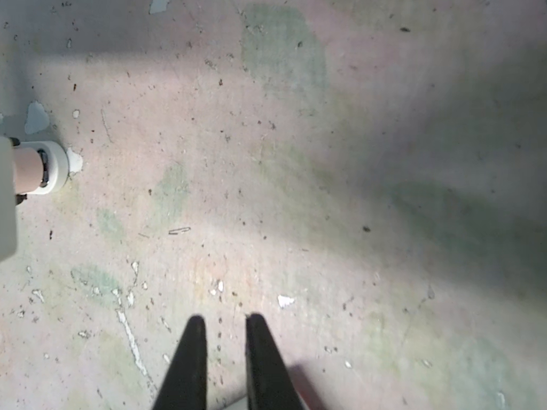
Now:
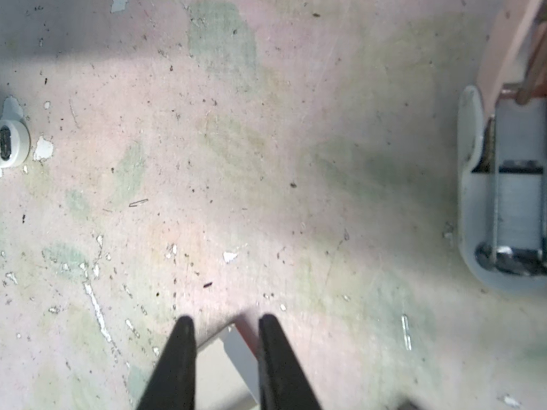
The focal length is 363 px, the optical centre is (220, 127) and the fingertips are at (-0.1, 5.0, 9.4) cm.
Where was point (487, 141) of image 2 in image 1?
out of view
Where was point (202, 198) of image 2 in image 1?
[254, 233]
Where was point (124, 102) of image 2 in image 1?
[164, 117]
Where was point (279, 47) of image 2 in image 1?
[355, 66]
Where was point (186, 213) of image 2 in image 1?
[235, 248]
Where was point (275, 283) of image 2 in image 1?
[339, 336]
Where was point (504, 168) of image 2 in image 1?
out of view
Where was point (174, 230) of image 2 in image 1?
[220, 265]
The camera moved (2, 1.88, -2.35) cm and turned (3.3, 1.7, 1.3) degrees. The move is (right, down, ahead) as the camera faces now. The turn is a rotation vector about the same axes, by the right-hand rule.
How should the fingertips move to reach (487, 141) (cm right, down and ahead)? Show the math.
Same point in image 1: out of view, so can't triangulate
Depth by eye ~ 11.9 cm
Right of the camera = (x - centre x) * depth / focal length = (487 - 220) * 11.9 / 363 = 8.8 cm
Down from the camera = (y - centre y) * depth / focal length = (141 - 127) * 11.9 / 363 = 0.5 cm
From the fingertips = (right, down, depth) - fingertips = (8.8, 0.5, 11.9) - (-0.1, 5.0, 9.4) = (8.9, -4.5, 2.5) cm
Between the fingers? no
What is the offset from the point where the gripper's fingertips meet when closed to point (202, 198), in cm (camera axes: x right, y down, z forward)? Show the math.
Same point in image 1: (254, 233)
Lens distortion: small
With the camera's turn undone = (254, 233) rotated by (-3.3, -1.7, -1.3) degrees = (246, 255)
Disparity in y = 255 - 198 = 57 px
Pixels from centre = 255 - 127 = 128 px
Depth = (focal length * move down - pixels from centre * move ahead) / disparity = (363 * 1.88 - 128 * (-2.35)) / 57 = (682.44 - (-300.8)) / 57 = 983.24 / 57 = 17.2 cm
Right of the camera ~ -0.9 cm
Down from the camera ~ 3.2 cm
From the fingertips = (right, down, depth) - fingertips = (-0.9, 3.2, 17.2) - (-0.1, 5.0, 9.4) = (-0.8, -1.8, 7.8) cm
Between the fingers? no
